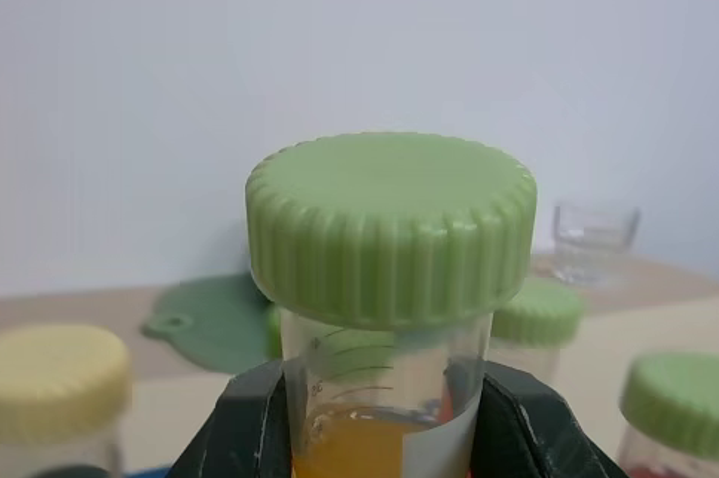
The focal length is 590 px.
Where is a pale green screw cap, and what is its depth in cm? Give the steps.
Location: (541, 316)
Edge pixels: (527, 346), (549, 281)
Apparent span = sqrt((549 - 527)^2 + (346 - 281)^2) = 69 px
Physical span: about 2.2 cm
Distance from the camera = focal length * physical span / apparent span = 590 * 2.2 / 69 = 18.8 cm
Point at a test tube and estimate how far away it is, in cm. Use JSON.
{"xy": [389, 239], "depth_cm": 6.4}
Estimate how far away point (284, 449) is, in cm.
9.2
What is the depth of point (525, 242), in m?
0.07
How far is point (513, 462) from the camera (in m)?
0.07
